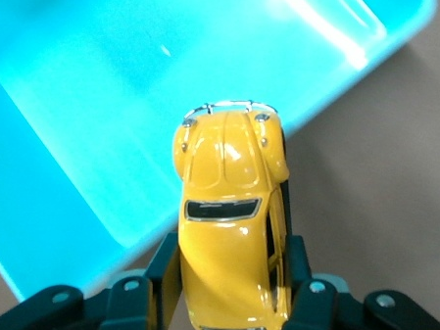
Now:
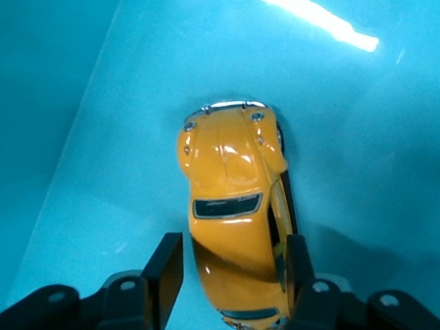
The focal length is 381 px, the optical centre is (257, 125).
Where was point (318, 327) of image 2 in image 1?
on the gripper
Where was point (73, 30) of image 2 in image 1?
out of view
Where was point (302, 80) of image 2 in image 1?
out of view
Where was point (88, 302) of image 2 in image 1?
on the gripper
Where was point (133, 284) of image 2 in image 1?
on the gripper
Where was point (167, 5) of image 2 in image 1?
out of view
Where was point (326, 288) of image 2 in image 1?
on the gripper
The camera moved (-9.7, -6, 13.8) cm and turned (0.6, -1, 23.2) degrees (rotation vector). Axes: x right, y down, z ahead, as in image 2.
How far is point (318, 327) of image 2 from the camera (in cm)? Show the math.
In image 1: it moves with the camera, so can't triangulate
Estimated depth ≈ 9.2 cm
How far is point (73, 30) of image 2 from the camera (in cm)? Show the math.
In image 1: out of view, so can't triangulate
Estimated depth ≈ 17.1 cm
